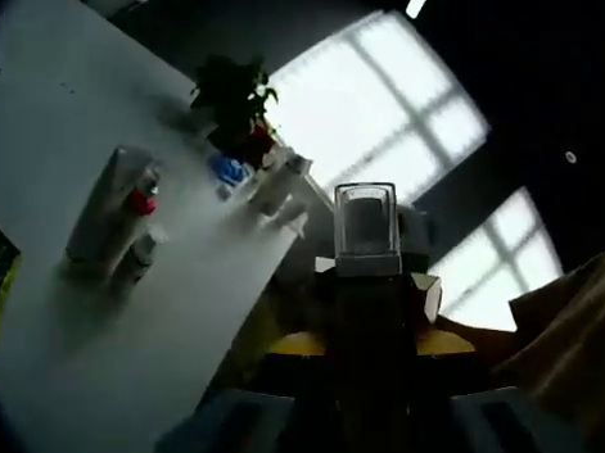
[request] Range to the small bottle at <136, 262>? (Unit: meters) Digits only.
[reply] 0.260
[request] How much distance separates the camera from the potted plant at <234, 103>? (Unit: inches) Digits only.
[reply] 35.5
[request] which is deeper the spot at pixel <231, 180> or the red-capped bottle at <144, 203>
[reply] spot at pixel <231, 180>
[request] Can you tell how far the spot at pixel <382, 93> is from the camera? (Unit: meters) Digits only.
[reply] 2.178
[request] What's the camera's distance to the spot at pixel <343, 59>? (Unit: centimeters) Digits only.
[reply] 215.4
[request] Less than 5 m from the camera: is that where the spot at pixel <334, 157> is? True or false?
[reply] true
